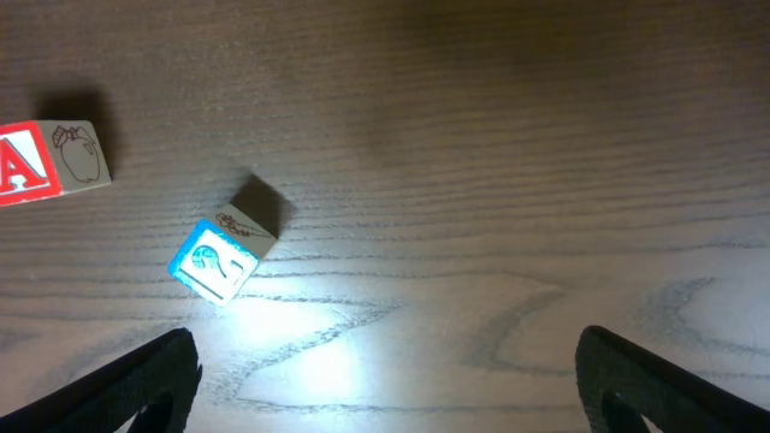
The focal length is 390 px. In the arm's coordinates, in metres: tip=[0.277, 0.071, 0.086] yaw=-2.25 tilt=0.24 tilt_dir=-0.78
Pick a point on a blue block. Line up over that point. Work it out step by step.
Blue block: at (212, 265)
Where the gripper would land: (377, 248)
Offset right in the image ~ -0.069 m
Offset up in the image ~ 0.001 m
Image right, in the arm's axes = (cos(yaw), sin(yaw)) = (cos(-2.25), sin(-2.25)) = (-0.628, -0.778)
Image up, in the arm's axes = (-sin(yaw), cos(yaw)) = (0.778, -0.628)
Move = offset right * image right + offset up * image up = -0.069 * (-0.628, -0.778) + 0.001 * (0.778, -0.628) = (0.044, 0.053) m
New position = tip + move = (0.277, 0.071) + (0.044, 0.053) = (0.321, 0.124) m
Distance to move = sqrt(0.044**2 + 0.053**2) = 0.069 m
Lined up before the move (within 0.02 m)? 0.069 >= 0.02, so no
